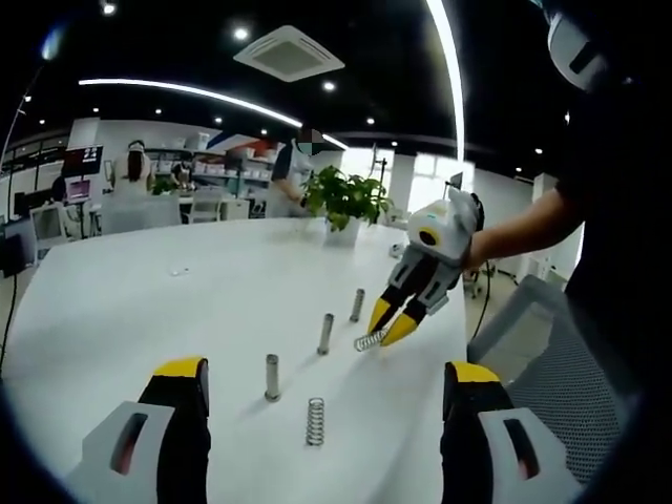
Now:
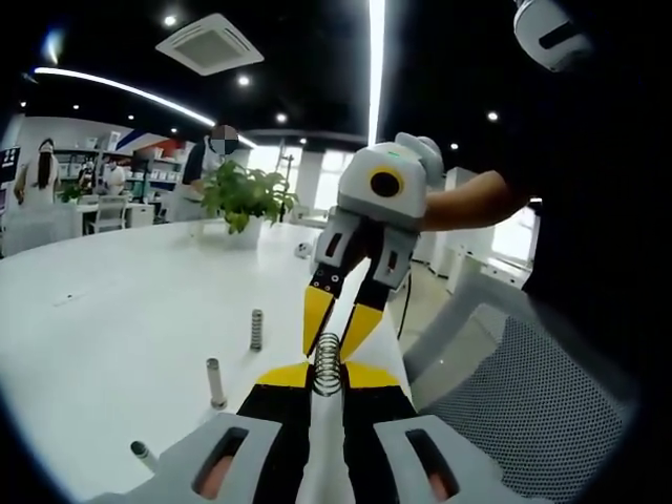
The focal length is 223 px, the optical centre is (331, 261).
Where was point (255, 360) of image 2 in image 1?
[354, 328]
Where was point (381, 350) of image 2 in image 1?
[452, 336]
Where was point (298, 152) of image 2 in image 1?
[390, 155]
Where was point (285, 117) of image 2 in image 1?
[373, 120]
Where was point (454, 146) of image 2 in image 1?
[538, 151]
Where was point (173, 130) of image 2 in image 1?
[263, 132]
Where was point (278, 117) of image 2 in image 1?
[367, 120]
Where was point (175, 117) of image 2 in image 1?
[264, 120]
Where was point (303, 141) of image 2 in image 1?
[395, 144]
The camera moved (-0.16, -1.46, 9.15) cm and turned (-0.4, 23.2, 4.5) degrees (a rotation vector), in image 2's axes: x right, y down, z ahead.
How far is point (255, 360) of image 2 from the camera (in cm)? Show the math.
Same point in image 1: (354, 328)
Lens distortion: too large to triangulate
Estimated depth ≈ 24.3 cm
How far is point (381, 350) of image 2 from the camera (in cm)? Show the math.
Same point in image 1: (452, 336)
Lens distortion: too large to triangulate
Estimated depth ≈ 31.5 cm
